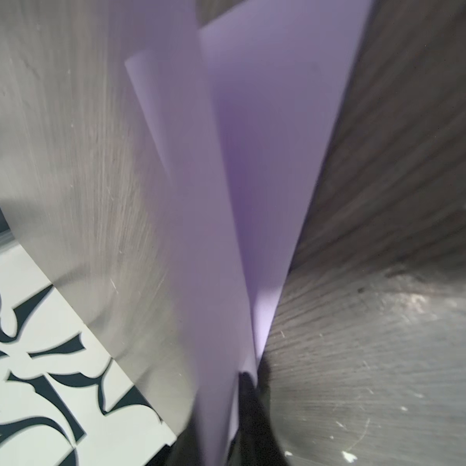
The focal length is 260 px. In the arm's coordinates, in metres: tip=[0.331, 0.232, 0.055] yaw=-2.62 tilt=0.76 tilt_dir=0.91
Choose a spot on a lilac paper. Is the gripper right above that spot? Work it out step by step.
Lilac paper: pixel (280, 47)
Spot straight below the gripper: (282, 310)
Error right in the picture ≈ -0.015 m
Error up in the picture ≈ 0.090 m
Picture right, in the arm's axes = (cos(yaw), sin(yaw)) = (cos(-2.62), sin(-2.62)) = (-0.867, -0.498)
Picture up, in the arm's axes = (-sin(yaw), cos(yaw)) = (0.498, -0.867)
Move = error right × picture right + error up × picture up = -0.015 × (-0.867, -0.498) + 0.090 × (0.498, -0.867) = (0.058, -0.071) m
Target = tip + move = (0.331, 0.232) + (0.058, -0.071) = (0.389, 0.161) m
Distance to move = √(0.058² + (-0.071)²) = 0.092 m
Lined up (within 0.02 m)? 0.092 ≥ 0.02, so no
